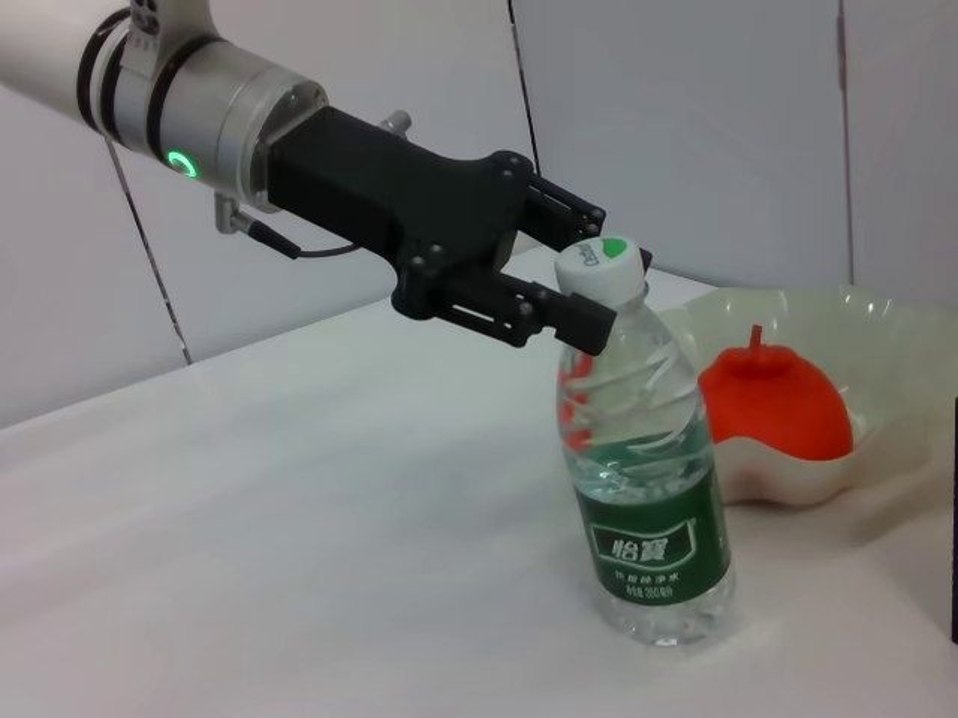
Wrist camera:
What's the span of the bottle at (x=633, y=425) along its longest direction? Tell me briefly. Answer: around 7.1in
